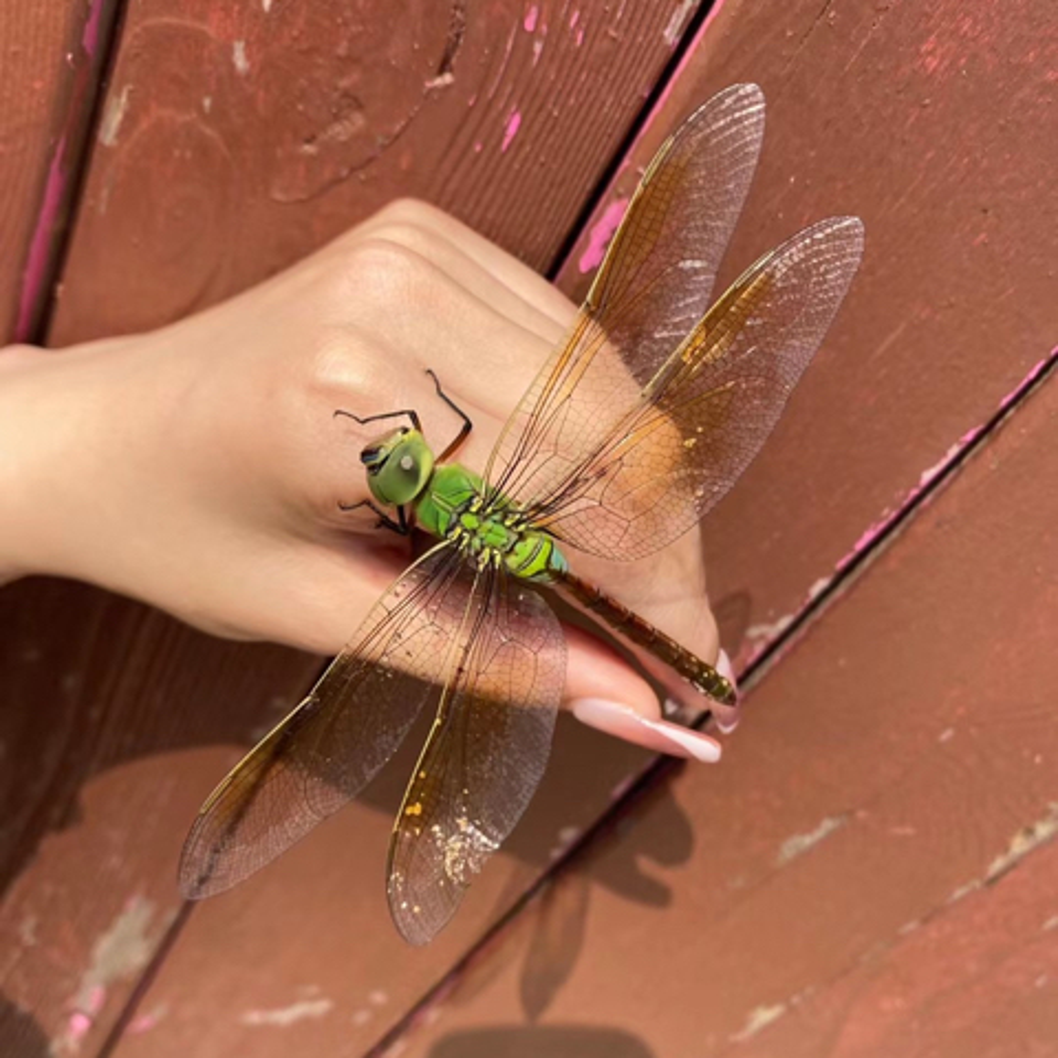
Question: Which of these is closer to the viewer: the dragonfly located at (523,527) or point (137,726)?
A) point (137,726) B) the dragonfly located at (523,527)
Answer: B) the dragonfly located at (523,527)

Question: Depth to point (602,36), please.
A) 6.3in B) 3.8in
Answer: A) 6.3in

Question: please estimate depth for point (150,95)
A) 6.4in B) 10.8in
Answer: A) 6.4in

Question: The dragonfly located at (523,527) from point (150,95), distance?
A) 4.8in B) 2.6in
Answer: B) 2.6in

Question: Has point (951,358) got more than 4in of space between it and the camera?
A) Yes B) No
Answer: A) Yes

Question: Based on this photo, what's the distance between point (137,726) and point (951,358)?
A) 11.0in B) 4.9in C) 7.3in
Answer: B) 4.9in

